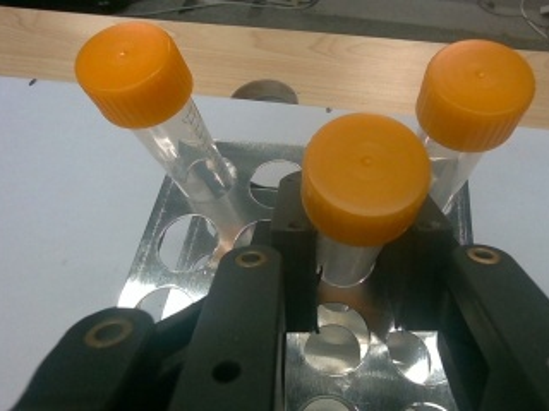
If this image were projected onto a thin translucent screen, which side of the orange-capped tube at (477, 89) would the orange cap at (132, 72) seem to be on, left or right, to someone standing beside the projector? Left.
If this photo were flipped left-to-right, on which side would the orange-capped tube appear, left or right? Left.
